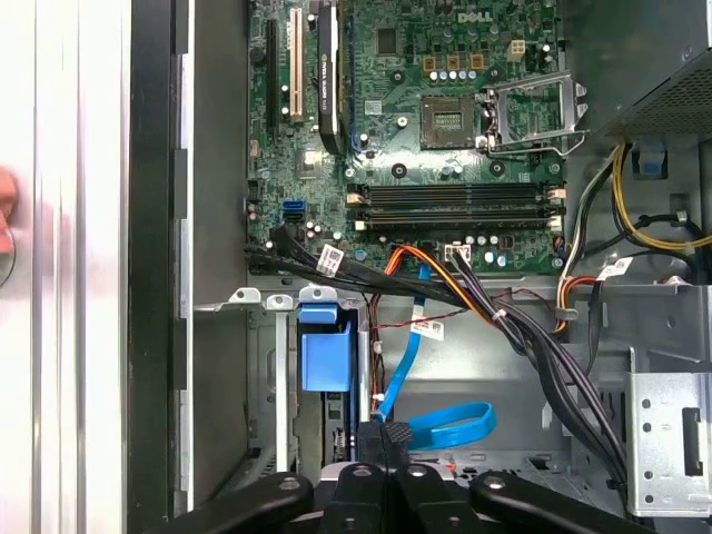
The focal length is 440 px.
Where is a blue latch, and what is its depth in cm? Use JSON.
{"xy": [325, 349], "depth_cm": 20.1}
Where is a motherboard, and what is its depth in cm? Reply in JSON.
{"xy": [392, 106], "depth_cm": 34.6}
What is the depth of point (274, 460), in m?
0.313
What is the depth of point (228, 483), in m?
0.276
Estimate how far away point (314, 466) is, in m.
0.205
